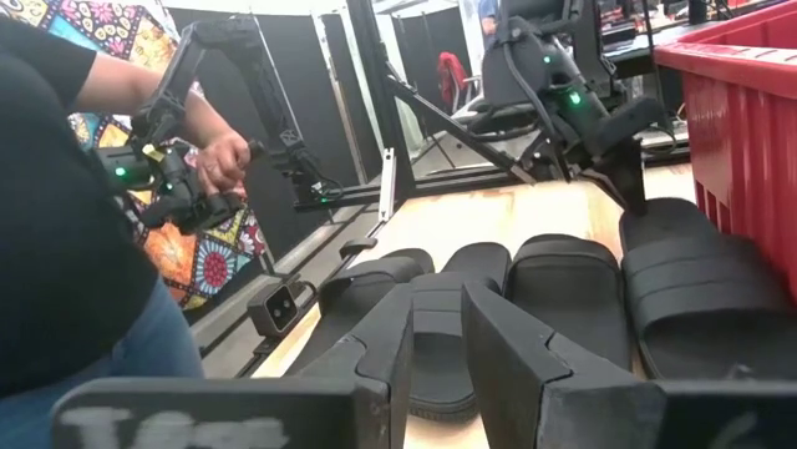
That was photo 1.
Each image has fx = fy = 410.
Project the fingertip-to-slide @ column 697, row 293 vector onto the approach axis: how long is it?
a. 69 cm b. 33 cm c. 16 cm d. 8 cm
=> c
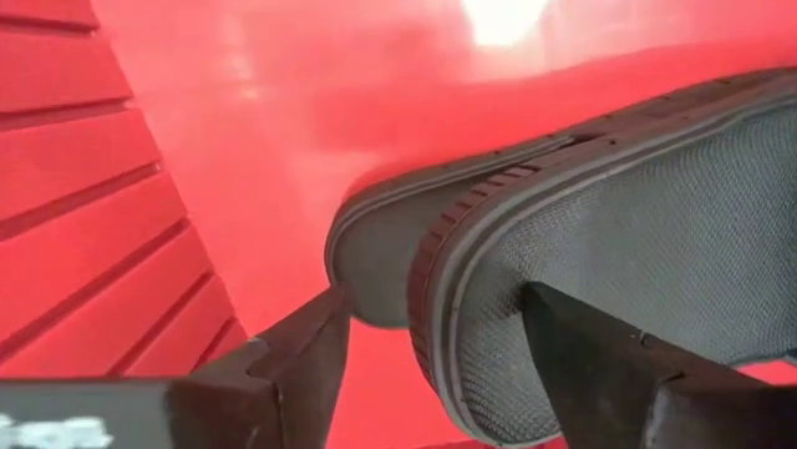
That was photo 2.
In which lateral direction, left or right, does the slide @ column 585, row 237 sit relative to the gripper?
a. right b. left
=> a
